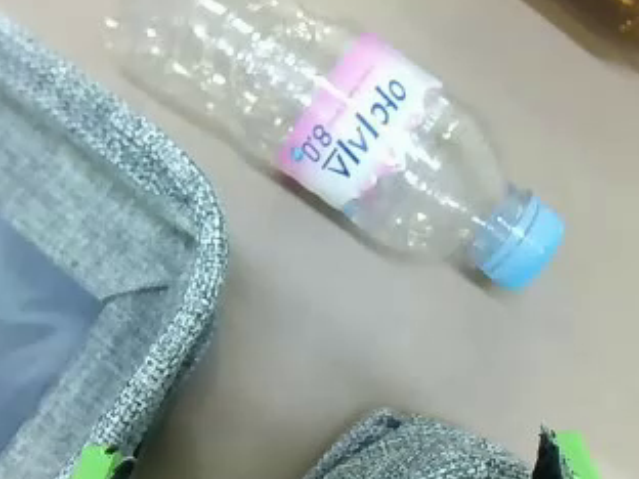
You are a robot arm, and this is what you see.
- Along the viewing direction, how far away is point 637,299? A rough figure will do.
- About 0.29 meters
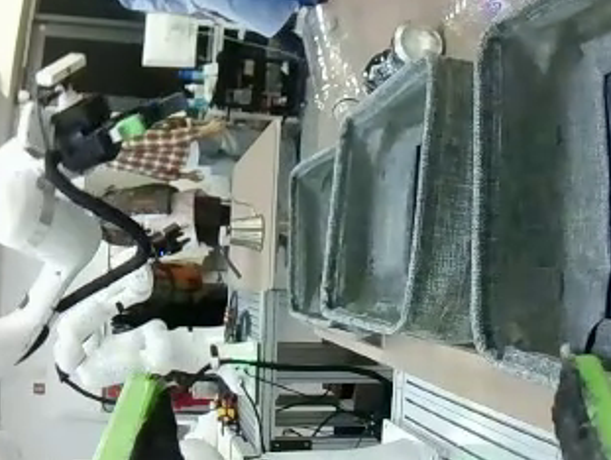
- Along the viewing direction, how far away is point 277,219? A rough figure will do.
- About 2.38 meters
